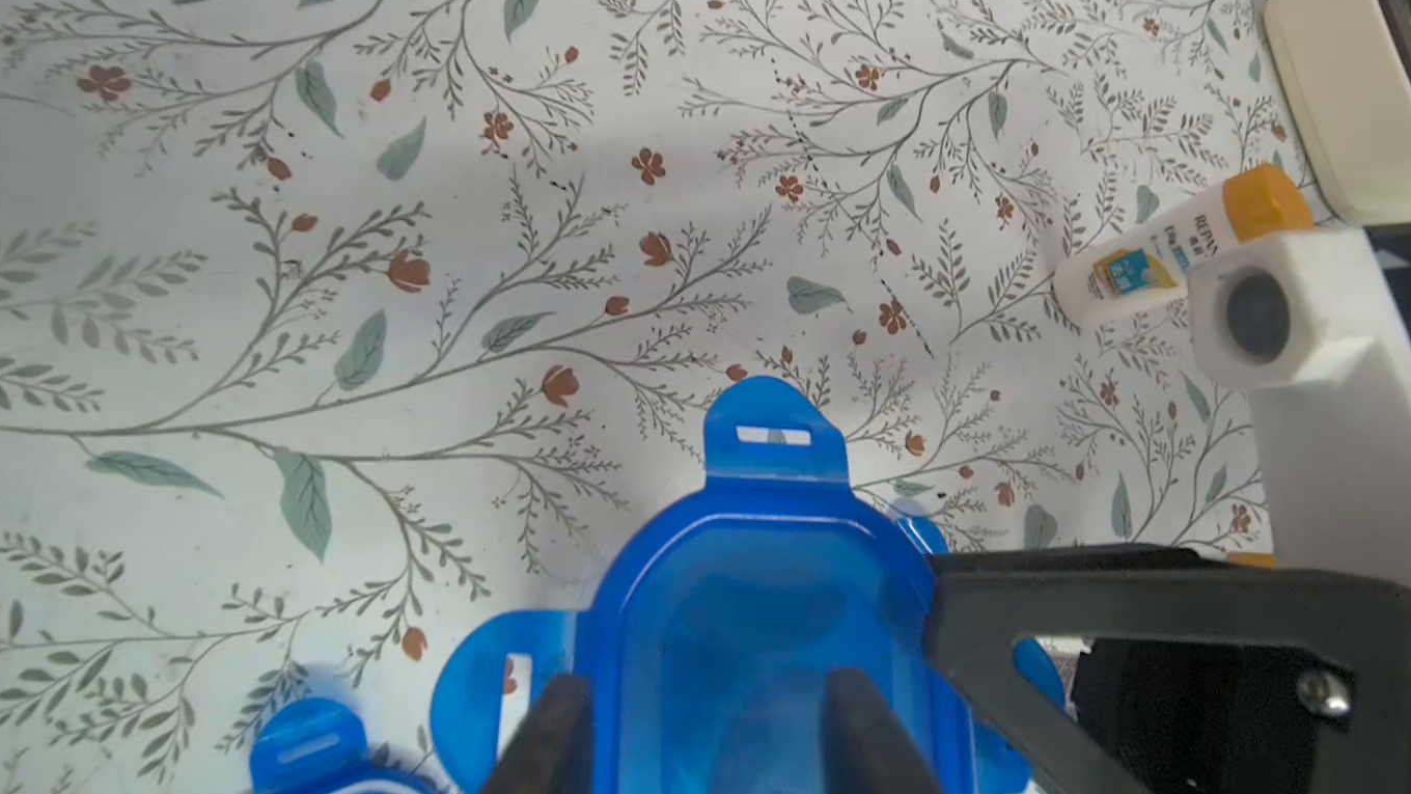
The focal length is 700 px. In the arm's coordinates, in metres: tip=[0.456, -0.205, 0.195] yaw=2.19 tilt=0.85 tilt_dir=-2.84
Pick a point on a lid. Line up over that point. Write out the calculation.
Lid: at (1267, 209)
Where the gripper would land: (647, 663)
Gap right in the image ≈ 0.273 m
Gap up in the image ≈ 0.150 m
Image right, in the arm's axes = (cos(yaw), sin(yaw)) = (cos(2.19), sin(2.19)) = (-0.580, 0.814)
Image up, in the arm's axes = (-sin(yaw), cos(yaw)) = (-0.814, -0.580)
Move = gap right × image right + gap up × image up = 0.273 × (-0.580, 0.814) + 0.150 × (-0.814, -0.580) = (-0.280, 0.135) m
New position = tip + move = (0.456, -0.205) + (-0.280, 0.135) = (0.176, -0.070) m
Distance to move = √((-0.280)² + 0.135²) = 0.311 m
Lined up already (within 0.02 m)? 0.311 ≥ 0.02, so no
